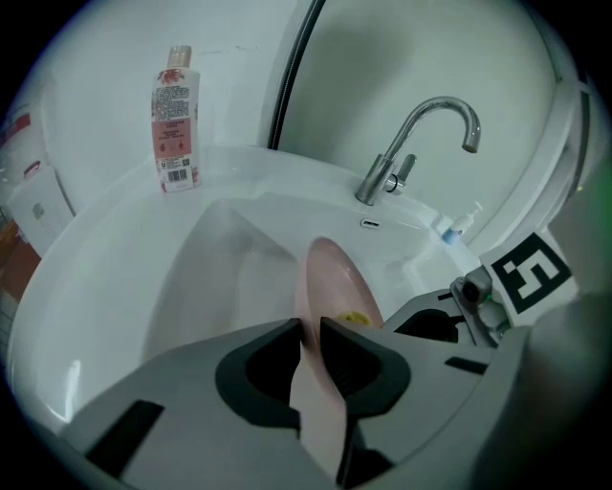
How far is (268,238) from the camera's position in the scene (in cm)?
26.7

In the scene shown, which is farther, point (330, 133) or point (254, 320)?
point (330, 133)

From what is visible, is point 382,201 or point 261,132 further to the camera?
point 382,201

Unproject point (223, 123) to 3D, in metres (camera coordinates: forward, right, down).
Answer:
(0.209, -0.164, -0.240)

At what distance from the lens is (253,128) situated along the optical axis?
8.92 inches

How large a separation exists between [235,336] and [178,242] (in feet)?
0.42

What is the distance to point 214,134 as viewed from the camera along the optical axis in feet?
0.72

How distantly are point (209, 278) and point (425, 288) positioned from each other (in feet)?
1.79

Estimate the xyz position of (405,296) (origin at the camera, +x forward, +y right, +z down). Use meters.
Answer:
(0.338, 0.269, 0.137)

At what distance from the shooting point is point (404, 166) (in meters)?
0.28

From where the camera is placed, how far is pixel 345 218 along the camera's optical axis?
10.79 inches

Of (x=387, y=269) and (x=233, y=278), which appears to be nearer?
(x=233, y=278)

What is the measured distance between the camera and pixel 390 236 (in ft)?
1.06

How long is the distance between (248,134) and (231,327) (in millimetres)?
349

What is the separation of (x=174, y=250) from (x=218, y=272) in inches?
3.42

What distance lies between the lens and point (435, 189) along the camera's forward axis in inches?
19.19

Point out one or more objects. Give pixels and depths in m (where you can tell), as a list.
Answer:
- cloth (356, 317)
- white sink (215, 277): 0.193 m
- pink-labelled bottle (175, 120)
- chrome faucet (403, 135): 0.202 m

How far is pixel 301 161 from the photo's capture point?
27.7 centimetres
